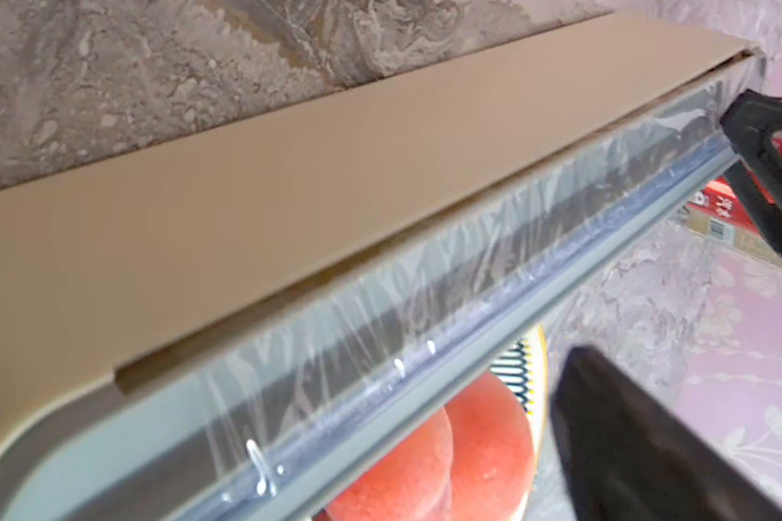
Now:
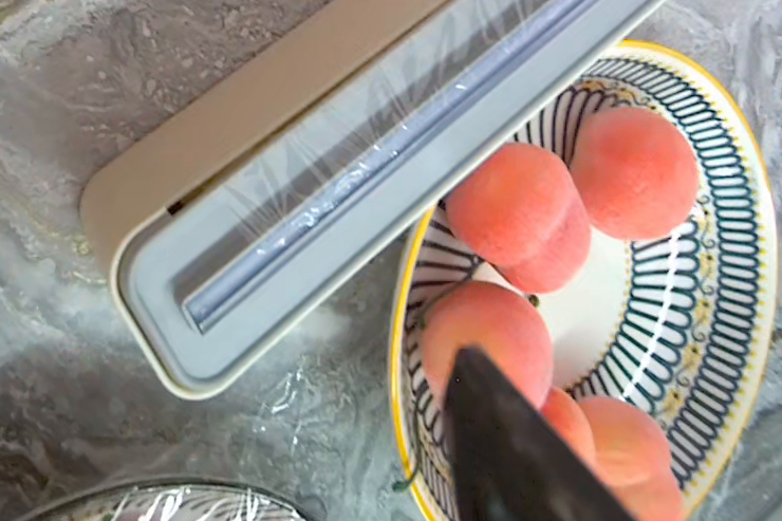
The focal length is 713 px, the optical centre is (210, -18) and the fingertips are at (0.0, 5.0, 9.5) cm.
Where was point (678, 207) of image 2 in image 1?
[510, 507]
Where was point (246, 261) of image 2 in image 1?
[190, 517]
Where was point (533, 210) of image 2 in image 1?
[423, 477]
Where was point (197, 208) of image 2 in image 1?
[166, 390]
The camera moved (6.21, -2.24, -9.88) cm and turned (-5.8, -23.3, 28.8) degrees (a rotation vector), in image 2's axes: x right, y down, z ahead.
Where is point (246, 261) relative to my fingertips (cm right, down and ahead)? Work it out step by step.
Same point in image 1: (190, 517)
Lens distortion: small
Corrected for the turn = (190, 517) rotated by (5.8, 23.3, -28.8) degrees = (748, 349)
Parallax in x = 748 − 246 = 502 px
Pixels from centre = 748 − 210 = 538 px
Depth = (focal length × move right − pixels from centre × move ahead) / parallax = (713 × 6.21 − 538 × (-9.88)) / 502 = (4427.73 − (-5315.44)) / 502 = 9743.17 / 502 = 19.4 cm
Right of the camera ≈ 1.0 cm
Down from the camera ≈ 7.1 cm
From the fingertips = (right, down, depth) − fingertips = (1.0, 7.1, 19.4) − (0.0, 5.0, 9.5) = (1.0, 2.1, 9.9) cm
Would closing now pinch that exact spot? no
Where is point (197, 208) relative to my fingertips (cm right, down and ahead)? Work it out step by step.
Same point in image 1: (166, 390)
Lens distortion: small
Corrected for the turn = (166, 390) rotated by (5.8, 23.3, -28.8) degrees = (654, 236)
Parallax in x = 654 − 197 = 457 px
Pixels from centre = 654 − 210 = 444 px
Depth = (focal length × move right − pixels from centre × move ahead) / parallax = (713 × 6.21 − 444 × (-9.88)) / 457 = (4427.73 − (-4386.72)) / 457 = 8814.45 / 457 = 19.3 cm
Right of the camera ≈ -0.4 cm
Down from the camera ≈ 5.7 cm
From the fingertips = (right, down, depth) − fingertips = (-0.4, 5.7, 19.3) − (0.0, 5.0, 9.5) = (-0.4, 0.7, 9.8) cm
Would closing now pinch that exact spot? no
